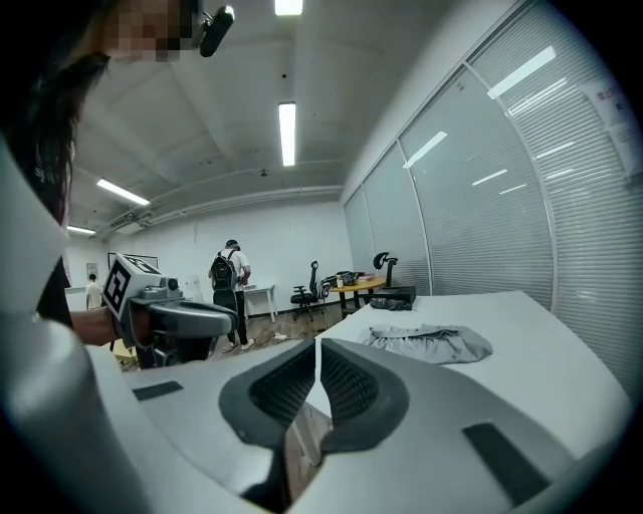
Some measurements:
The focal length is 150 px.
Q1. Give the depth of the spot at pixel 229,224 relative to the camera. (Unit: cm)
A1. 321.0 cm

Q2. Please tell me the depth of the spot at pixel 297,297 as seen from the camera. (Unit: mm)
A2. 2865 mm

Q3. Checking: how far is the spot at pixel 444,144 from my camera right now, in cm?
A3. 88.0 cm

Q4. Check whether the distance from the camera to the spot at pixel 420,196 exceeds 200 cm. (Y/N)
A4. N

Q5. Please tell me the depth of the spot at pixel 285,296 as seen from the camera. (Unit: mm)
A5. 3284 mm

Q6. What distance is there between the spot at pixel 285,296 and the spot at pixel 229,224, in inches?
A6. 84.7 in

